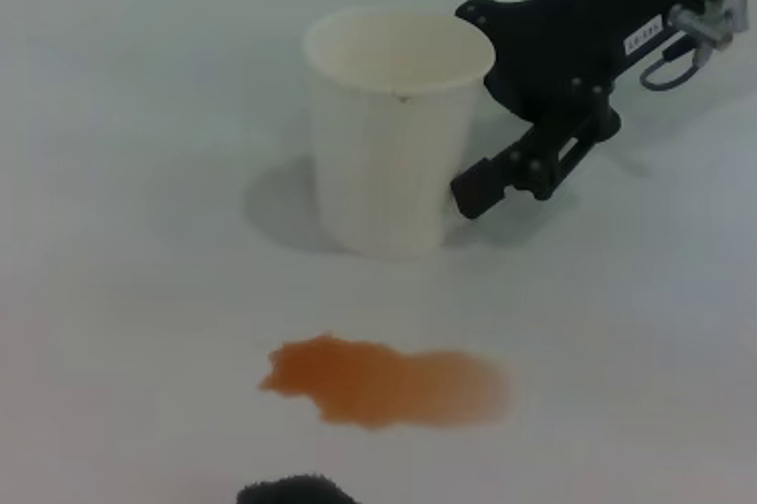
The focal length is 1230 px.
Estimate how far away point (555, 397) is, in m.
0.415
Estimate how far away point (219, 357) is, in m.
0.421
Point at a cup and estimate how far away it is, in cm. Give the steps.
Position in the image: (395, 71)
Edges: (398, 11), (398, 258)
Apparent span = 258 - 11 = 247 px
Actual span ≈ 9.8 cm
Distance = focal length * actual span / apparent span = 1230 * 9.8 / 247 = 48.8 cm
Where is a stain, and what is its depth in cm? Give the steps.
Position in the image: (373, 385)
Edges: (271, 371), (506, 401)
Apparent span = sqrt((506 - 271)^2 + (401 - 371)^2) = 237 px
Actual span ≈ 7.9 cm
Distance = focal length * actual span / apparent span = 1230 * 7.9 / 237 = 41.0 cm
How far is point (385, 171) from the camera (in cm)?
45.2
